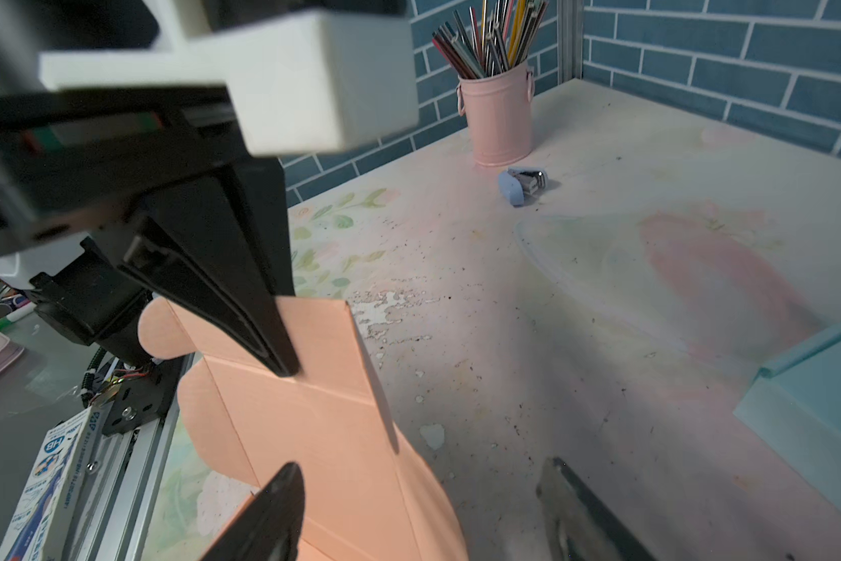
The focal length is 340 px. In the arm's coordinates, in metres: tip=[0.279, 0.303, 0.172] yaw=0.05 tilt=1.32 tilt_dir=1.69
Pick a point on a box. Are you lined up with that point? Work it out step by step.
Box: pixel (31, 547)
Going straight down, the gripper lands at: (446, 531)
Error right in the image ~ -0.372 m
Error up in the image ~ 0.045 m, ignoring height (the point only appears below the landing spot because of the viewpoint)
Image right, in the arm's axes = (cos(yaw), sin(yaw)) = (cos(0.05), sin(0.05)) = (0.999, 0.050)
Image up, in the arm's axes = (-sin(yaw), cos(yaw)) = (-0.050, 0.999)
Move = error right * image right + error up * image up = -0.372 * (0.999, 0.050) + 0.045 * (-0.050, 0.999) = (-0.374, 0.026) m
Goal = tip + move = (0.279, 0.303) + (-0.374, 0.026) = (-0.095, 0.329) m
Distance to move = sqrt((-0.374)**2 + 0.026**2) = 0.375 m
Lined up (within 0.02 m)? 0.375 >= 0.02, so no
